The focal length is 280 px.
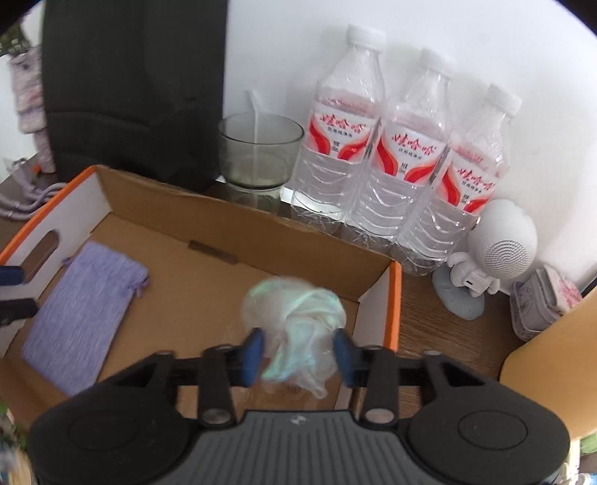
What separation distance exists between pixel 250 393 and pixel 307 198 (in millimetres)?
192

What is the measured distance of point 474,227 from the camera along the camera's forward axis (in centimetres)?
24.3

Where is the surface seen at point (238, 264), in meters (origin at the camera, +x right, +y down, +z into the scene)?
(-0.060, -0.004, 0.268)

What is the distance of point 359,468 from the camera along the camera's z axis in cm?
4.0

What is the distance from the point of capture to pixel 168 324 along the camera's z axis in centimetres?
21.7

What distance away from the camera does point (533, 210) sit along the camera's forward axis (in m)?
0.23

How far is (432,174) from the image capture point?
21.7 cm

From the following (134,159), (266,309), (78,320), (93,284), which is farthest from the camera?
(134,159)

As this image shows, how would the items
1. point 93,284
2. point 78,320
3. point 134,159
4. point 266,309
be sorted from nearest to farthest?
point 266,309, point 78,320, point 93,284, point 134,159

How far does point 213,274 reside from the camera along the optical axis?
25.7 cm

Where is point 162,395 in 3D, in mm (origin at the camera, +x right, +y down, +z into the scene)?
(-36, 33, 61)

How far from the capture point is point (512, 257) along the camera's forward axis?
214mm

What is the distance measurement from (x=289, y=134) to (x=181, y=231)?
148mm

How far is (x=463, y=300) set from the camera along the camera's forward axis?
288mm

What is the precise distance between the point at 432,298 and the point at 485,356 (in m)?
0.10

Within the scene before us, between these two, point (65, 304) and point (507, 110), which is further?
point (65, 304)

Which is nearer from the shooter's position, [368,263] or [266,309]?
[266,309]

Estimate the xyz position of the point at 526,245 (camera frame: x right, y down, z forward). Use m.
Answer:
(0.223, -0.023, 0.205)

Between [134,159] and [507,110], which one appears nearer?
[507,110]

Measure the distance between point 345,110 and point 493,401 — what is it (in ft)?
0.73

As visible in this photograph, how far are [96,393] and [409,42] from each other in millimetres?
299

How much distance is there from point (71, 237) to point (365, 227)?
323mm

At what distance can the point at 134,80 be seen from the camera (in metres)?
0.16
